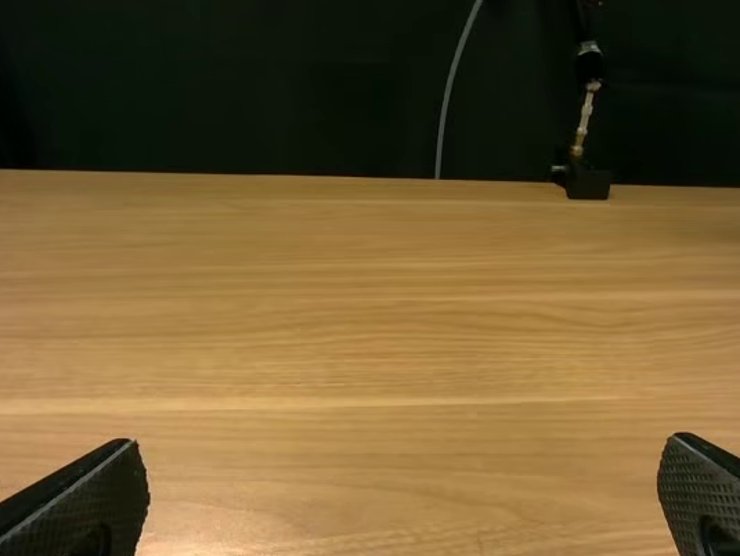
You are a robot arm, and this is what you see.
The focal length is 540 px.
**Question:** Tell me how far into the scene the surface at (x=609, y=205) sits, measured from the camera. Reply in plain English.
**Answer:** Relative to the camera, the surface at (x=609, y=205) sits at a depth of 57.0 cm.

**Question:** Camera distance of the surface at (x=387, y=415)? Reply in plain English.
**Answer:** The estimated depth of the surface at (x=387, y=415) from the camera is 30.2 cm.

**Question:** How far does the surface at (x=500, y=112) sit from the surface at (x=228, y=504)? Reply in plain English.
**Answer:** Measured in 3D, the distance from the surface at (x=228, y=504) to the surface at (x=500, y=112) is 57.8 cm.

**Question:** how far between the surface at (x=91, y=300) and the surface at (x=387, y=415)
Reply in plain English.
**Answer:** The distance from the surface at (x=91, y=300) to the surface at (x=387, y=415) is 22.9 cm.

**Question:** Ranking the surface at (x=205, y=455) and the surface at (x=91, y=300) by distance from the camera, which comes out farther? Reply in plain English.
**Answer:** Between the surface at (x=205, y=455) and the surface at (x=91, y=300), the object deeper in the scene is the surface at (x=91, y=300).

